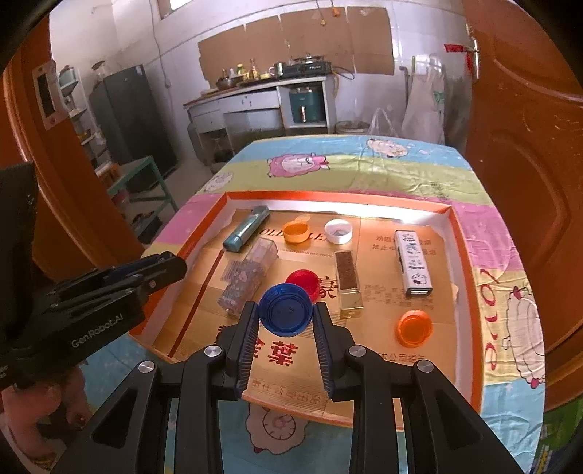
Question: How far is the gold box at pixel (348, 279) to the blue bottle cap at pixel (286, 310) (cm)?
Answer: around 7.8 cm

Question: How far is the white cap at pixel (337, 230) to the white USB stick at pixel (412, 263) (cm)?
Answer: around 8.8 cm

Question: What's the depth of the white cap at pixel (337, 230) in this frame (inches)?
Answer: around 9.5 in

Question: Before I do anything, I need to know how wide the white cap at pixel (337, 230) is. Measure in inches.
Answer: around 1.2 in

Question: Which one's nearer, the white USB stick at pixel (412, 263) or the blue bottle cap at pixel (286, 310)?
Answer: the blue bottle cap

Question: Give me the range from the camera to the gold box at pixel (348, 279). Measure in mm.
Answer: around 182 mm

